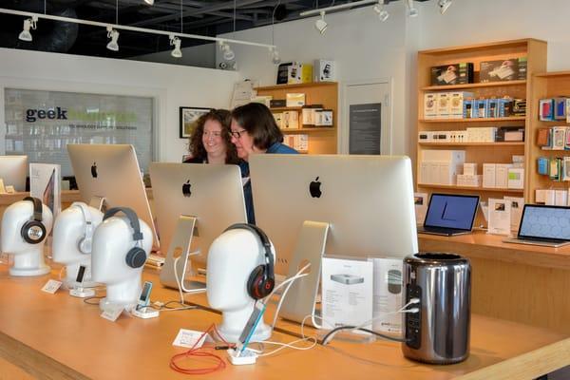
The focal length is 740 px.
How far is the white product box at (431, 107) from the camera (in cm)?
774.6
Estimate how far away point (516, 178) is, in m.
6.977
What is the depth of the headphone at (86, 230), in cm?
280.9
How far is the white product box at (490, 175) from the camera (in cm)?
729.7
